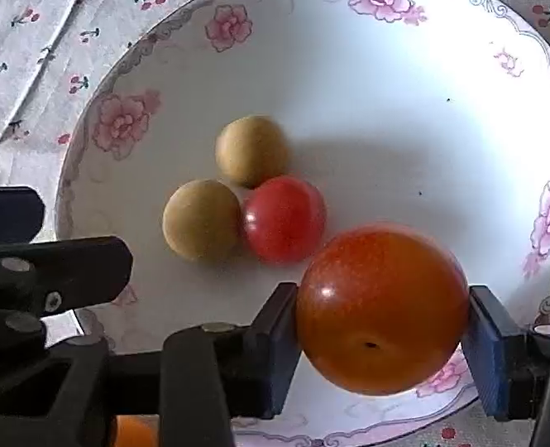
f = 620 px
Prompt: What distance is pixel 54,52 from the camera at? Roughly is fine. Tell me briefly.
Response: In this image, the depth of pixel 54,52 is roughly 29 cm.

Prompt: Compute the depth of pixel 110,104 in camera coordinates. Roughly is fine. Tell me briefly.
Response: The z-distance from the camera to pixel 110,104 is 23 cm.

Prompt: Using depth, how far is pixel 110,104 from pixel 393,217? Roughly is fine. Tell me briefly.
Response: Straight-line distance, pixel 110,104 to pixel 393,217: 11 cm.

Prompt: What's the range from the camera to pixel 393,217? Roughly is fine. Tell me briefly.
Response: Along the camera's viewing axis, pixel 393,217 is 21 cm out.

Prompt: Please report the distance between the lens and pixel 491,376. Roughly is fine. Tell me briefly.
Response: Measured from the camera, pixel 491,376 is 10 cm away.

Prompt: Is it the case that pixel 16,136 is closer to the camera than pixel 509,88? Yes or no?
Response: no

Prompt: Where along the depth axis is pixel 293,422, counting from the camera? Roughly is fine. Tell me briefly.
Response: From where the picture was taken, pixel 293,422 is about 17 cm away.

Prompt: Estimate how far pixel 293,422 lies from pixel 54,52 in the physical scene. Roughly is fine. Tell me briefly.
Response: The vector from pixel 54,52 to pixel 293,422 has a length of 22 cm.

